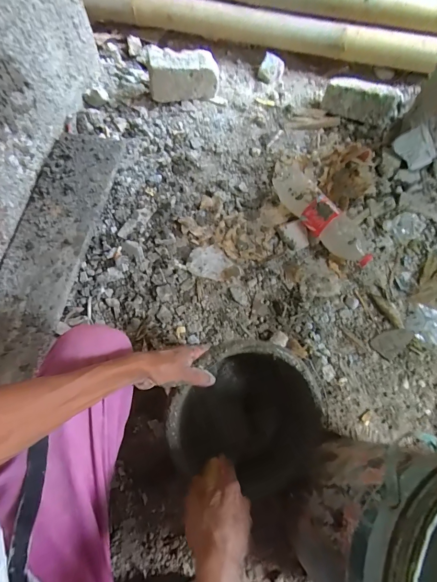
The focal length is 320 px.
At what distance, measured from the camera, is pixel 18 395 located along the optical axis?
342 millimetres

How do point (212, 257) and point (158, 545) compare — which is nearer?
point (158, 545)

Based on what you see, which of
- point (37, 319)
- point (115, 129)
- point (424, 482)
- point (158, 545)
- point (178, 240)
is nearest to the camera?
point (424, 482)

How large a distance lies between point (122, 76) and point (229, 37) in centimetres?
37.6

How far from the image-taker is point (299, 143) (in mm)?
939

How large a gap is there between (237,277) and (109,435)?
18.45 inches

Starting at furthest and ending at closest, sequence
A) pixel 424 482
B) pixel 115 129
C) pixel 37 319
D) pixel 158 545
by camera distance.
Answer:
1. pixel 115 129
2. pixel 37 319
3. pixel 158 545
4. pixel 424 482

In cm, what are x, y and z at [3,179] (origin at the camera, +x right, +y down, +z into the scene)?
(-48.4, -25.1, 71.8)

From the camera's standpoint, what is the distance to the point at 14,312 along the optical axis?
707 millimetres

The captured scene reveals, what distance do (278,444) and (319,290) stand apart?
38.9 centimetres

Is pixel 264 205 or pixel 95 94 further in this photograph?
pixel 95 94

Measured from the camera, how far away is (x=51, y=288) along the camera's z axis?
0.721 meters

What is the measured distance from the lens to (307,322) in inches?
30.68

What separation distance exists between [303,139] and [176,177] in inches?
15.62

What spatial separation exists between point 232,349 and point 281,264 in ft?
1.246

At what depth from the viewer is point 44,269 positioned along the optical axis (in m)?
0.742

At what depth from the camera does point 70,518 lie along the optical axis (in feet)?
1.252

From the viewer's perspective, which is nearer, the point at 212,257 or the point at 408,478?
the point at 408,478

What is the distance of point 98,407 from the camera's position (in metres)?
0.441

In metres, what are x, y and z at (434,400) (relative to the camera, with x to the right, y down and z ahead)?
(0.490, 0.248, 0.726)

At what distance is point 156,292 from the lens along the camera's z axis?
786mm

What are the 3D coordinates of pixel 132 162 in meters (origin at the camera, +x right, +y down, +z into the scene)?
(-0.241, -0.357, 0.890)

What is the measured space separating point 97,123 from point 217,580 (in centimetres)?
105.7
